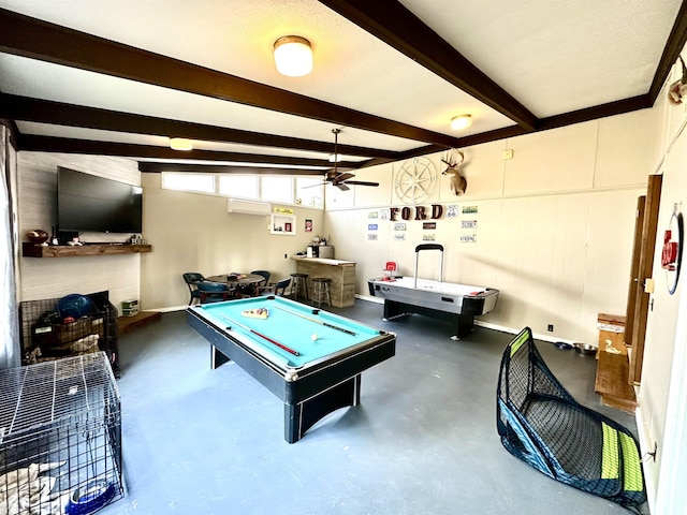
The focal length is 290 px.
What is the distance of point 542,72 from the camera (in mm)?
3025

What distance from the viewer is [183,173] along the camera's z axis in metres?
5.86

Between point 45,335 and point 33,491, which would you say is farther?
point 45,335

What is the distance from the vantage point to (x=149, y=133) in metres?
3.39

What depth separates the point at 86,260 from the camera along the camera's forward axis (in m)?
4.56

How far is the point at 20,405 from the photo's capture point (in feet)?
6.33

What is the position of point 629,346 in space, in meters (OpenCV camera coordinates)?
(3.37, 1.04, 3.46)

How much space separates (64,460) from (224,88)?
3.18 meters

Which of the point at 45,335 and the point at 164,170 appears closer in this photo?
the point at 45,335

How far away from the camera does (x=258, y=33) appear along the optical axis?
217 cm

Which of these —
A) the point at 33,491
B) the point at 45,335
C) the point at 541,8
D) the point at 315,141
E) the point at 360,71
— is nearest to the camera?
the point at 33,491

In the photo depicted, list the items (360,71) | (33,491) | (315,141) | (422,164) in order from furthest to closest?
1. (422,164)
2. (315,141)
3. (360,71)
4. (33,491)

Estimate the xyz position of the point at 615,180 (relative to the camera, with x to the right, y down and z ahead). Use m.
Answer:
(3.69, -1.04, 3.98)

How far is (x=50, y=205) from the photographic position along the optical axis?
4055 millimetres

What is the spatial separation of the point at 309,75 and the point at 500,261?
166 inches

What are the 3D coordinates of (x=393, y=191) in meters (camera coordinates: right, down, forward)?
(1.14, -1.51, 6.73)

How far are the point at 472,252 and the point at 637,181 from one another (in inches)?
92.3

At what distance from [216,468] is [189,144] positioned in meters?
3.81

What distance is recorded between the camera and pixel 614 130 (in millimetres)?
3947

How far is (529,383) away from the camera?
2.90 metres

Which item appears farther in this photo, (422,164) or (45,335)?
(422,164)

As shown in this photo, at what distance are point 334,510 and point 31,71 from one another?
3.95 meters

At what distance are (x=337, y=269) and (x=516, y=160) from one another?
4.06 meters
